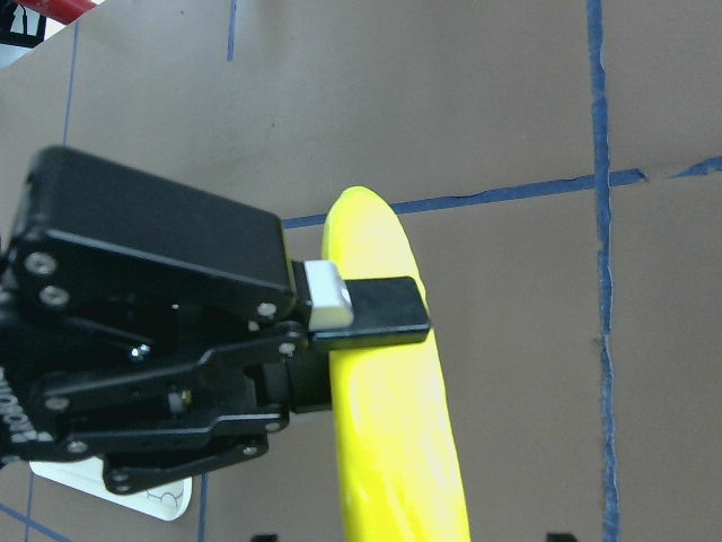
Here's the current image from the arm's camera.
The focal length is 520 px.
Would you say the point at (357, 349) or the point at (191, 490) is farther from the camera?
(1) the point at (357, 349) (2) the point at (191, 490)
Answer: 2
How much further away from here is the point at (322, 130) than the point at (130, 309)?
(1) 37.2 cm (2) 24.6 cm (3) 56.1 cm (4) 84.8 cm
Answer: 1
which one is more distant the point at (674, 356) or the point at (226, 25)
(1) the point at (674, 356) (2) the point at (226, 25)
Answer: 2
